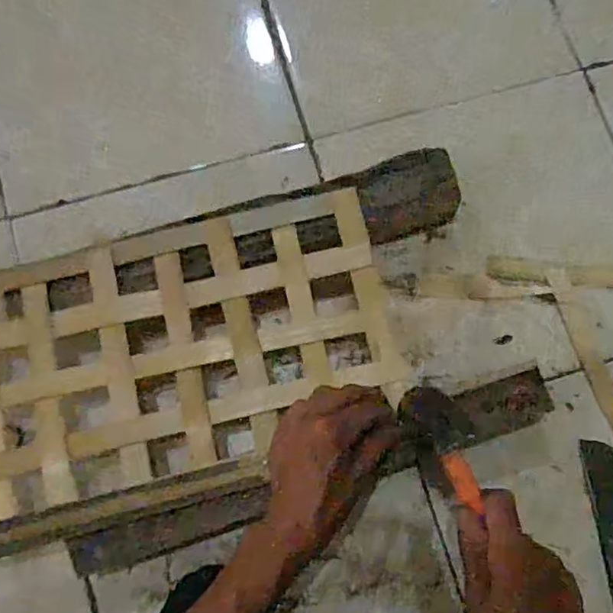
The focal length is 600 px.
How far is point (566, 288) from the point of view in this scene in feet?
1.825

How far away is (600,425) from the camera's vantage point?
0.521 metres

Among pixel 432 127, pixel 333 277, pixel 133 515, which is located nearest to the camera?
pixel 133 515

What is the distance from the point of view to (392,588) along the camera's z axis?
19.37 inches

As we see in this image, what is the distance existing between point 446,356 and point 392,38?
333 millimetres

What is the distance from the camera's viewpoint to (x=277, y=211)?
1.740 ft

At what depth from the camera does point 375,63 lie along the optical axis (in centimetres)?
62.0

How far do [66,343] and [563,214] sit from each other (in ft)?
1.553

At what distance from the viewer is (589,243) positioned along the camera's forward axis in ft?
1.899

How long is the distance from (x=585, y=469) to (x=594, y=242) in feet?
0.725

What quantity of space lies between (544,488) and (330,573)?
202 mm

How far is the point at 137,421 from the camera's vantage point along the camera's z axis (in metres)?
0.483

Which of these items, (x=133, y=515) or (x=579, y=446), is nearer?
(x=133, y=515)

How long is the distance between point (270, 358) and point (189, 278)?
9.8 centimetres

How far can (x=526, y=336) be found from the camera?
55.1cm

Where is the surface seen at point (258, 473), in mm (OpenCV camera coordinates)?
(-37, 133, 472)

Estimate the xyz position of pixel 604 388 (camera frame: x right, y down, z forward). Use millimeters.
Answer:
(275, 76, 532)

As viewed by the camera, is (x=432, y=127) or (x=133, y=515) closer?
(x=133, y=515)

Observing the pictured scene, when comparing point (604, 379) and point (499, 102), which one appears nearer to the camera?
point (604, 379)

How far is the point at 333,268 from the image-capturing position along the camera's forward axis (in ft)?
1.701

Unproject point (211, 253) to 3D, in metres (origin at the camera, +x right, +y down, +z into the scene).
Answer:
(-0.081, -0.045, 0.527)

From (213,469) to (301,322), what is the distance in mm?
139

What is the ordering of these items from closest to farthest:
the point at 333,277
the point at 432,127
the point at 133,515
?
the point at 133,515 < the point at 333,277 < the point at 432,127
